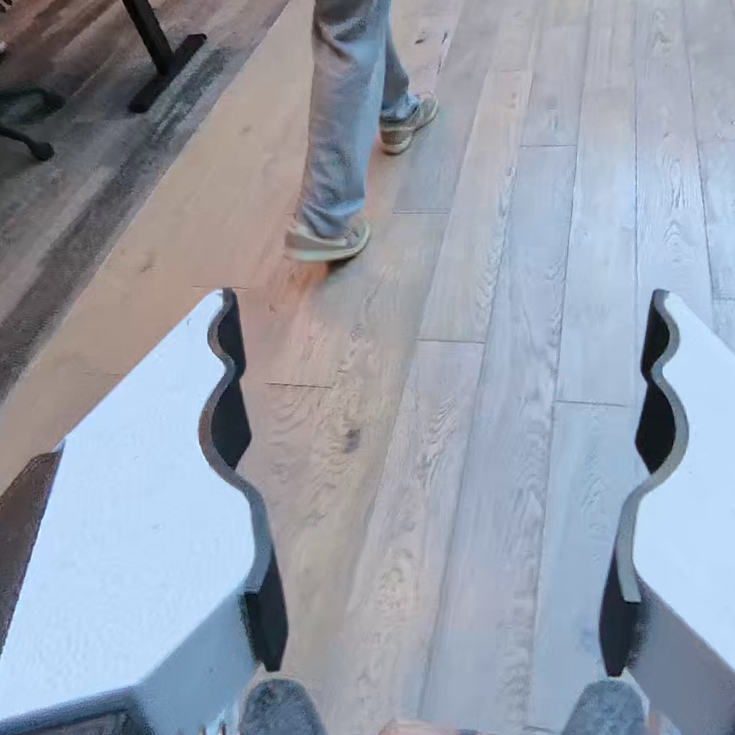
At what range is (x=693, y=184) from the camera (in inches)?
63.05

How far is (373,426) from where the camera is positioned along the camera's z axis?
1.394 metres

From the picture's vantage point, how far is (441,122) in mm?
2041

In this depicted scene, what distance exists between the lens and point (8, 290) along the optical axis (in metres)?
2.016

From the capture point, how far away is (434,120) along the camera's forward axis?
2062 millimetres

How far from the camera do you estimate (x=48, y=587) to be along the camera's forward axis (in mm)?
75

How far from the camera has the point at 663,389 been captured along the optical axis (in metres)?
0.095
